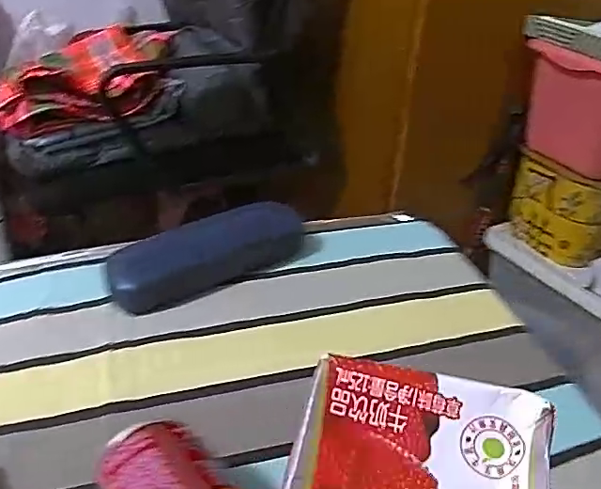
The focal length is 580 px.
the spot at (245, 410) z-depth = 28.5 centimetres
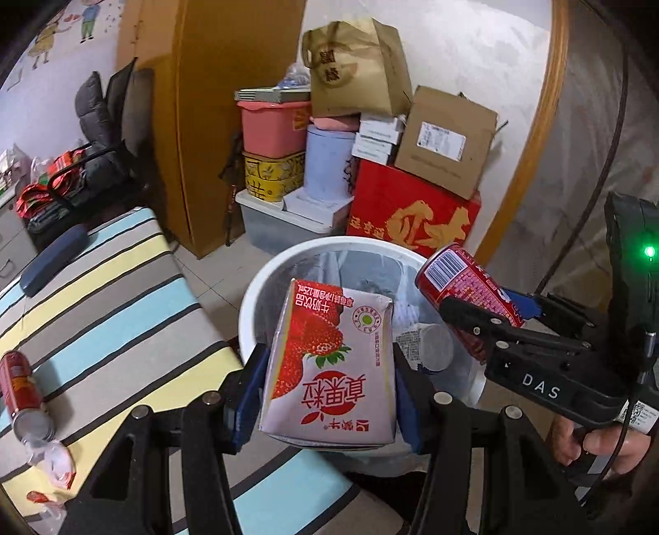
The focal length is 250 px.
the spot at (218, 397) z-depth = 7.2 centimetres
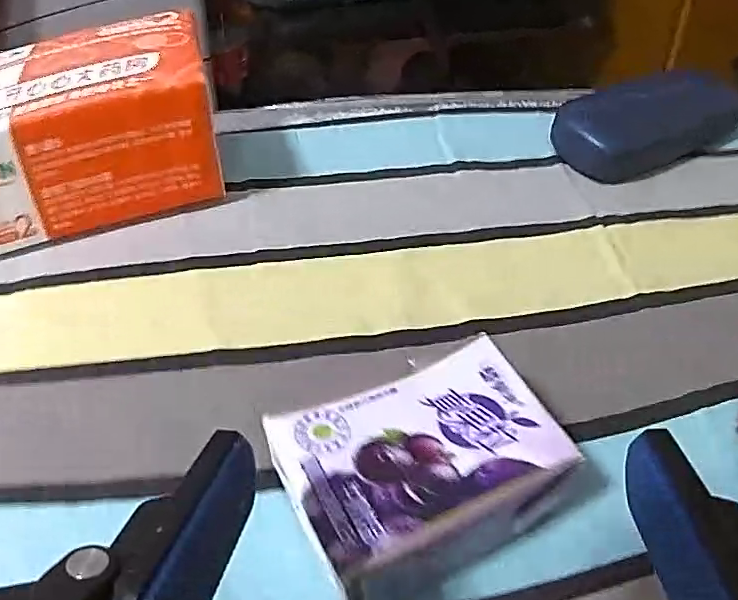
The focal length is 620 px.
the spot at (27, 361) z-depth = 21.2 centimetres
